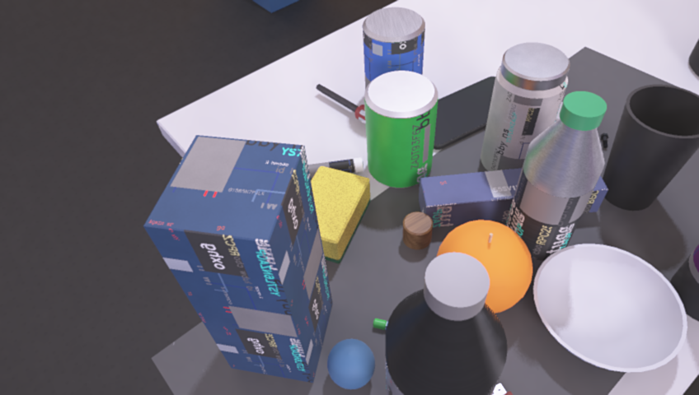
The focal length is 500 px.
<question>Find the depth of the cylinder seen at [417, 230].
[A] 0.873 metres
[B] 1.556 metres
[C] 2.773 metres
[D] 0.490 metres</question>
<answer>[D]</answer>
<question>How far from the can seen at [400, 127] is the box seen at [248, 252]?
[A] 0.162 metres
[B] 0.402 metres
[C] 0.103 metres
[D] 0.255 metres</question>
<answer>[D]</answer>
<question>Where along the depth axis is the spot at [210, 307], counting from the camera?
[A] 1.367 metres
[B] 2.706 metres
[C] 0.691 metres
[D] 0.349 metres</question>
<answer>[D]</answer>
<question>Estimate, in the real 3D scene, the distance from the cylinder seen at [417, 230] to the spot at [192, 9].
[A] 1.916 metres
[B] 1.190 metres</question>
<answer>[A]</answer>
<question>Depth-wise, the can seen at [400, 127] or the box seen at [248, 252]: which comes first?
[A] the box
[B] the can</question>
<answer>[A]</answer>
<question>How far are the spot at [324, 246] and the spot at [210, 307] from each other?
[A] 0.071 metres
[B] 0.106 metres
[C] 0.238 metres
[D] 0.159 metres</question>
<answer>[D]</answer>
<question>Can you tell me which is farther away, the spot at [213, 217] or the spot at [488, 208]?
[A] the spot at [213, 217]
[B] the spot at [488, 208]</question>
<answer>[B]</answer>
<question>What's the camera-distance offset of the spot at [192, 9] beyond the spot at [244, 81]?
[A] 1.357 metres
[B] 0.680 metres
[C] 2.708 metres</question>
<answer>[A]</answer>
